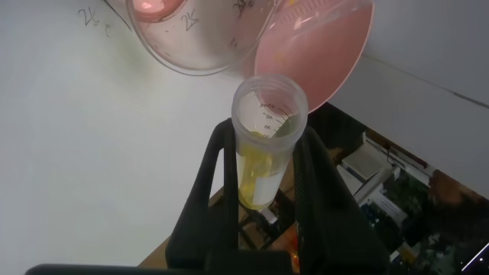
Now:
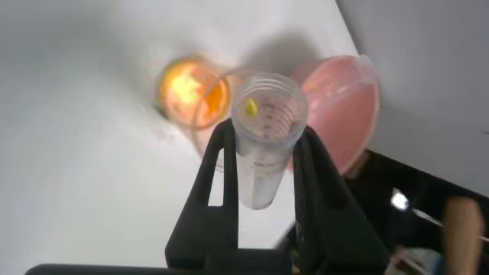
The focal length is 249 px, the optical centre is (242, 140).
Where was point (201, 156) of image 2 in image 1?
[147, 60]
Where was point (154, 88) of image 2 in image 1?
out of view
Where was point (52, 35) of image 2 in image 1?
out of view
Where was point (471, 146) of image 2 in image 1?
[437, 104]
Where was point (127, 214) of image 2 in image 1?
[37, 121]
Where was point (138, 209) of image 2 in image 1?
[55, 117]
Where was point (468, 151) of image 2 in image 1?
[432, 110]
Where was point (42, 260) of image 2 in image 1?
out of view
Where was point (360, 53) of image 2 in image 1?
out of view
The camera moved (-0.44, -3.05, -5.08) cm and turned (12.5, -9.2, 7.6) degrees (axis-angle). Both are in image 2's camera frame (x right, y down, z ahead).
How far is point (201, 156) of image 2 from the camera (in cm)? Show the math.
Match in image 1: (147, 60)
Lens distortion: small
With the camera's turn undone = (147, 60) rotated by (-12.5, 9.2, -7.6) degrees = (188, 129)
Shift in y = 129 - 156 = -27 px
Pixels from centre = 129 - 140 = -11 px
Depth = (focal length * move down - pixels from centre * move ahead) / shift = (249 * (-3.05) - (-11) * (-5.08)) / (-27) = (-759.45 - 55.88) / (-27) = -815.33 / (-27) = 30.2 cm
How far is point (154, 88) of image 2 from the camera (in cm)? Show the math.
Match in image 1: out of view, so can't triangulate
Estimated depth ~ 24.0 cm
